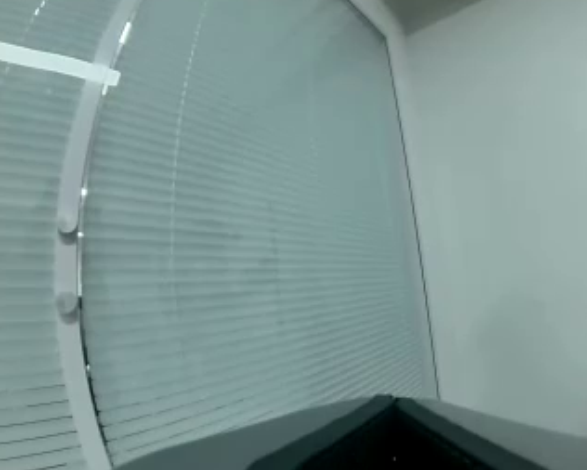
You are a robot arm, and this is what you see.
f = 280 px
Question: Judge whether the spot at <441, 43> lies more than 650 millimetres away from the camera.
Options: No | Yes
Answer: Yes

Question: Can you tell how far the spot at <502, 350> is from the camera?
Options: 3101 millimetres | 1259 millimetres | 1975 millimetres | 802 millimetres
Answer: 802 millimetres

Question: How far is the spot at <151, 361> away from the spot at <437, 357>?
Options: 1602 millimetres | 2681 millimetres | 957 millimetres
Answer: 957 millimetres

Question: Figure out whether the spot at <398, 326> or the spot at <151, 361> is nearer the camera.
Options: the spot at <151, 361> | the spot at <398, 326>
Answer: the spot at <151, 361>

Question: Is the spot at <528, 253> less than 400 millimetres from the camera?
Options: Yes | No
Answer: No

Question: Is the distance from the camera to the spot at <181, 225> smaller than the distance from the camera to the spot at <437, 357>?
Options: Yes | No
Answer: Yes

